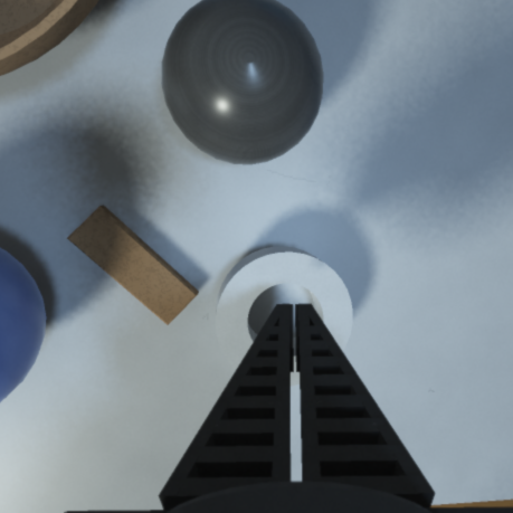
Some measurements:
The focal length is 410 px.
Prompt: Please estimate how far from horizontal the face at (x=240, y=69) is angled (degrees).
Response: 10

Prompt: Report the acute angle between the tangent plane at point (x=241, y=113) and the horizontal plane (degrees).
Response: 35

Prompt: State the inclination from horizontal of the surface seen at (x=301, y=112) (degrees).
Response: 50

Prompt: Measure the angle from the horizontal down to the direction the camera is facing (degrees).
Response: 80

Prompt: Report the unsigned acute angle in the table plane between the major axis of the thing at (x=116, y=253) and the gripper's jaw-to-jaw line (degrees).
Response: 46

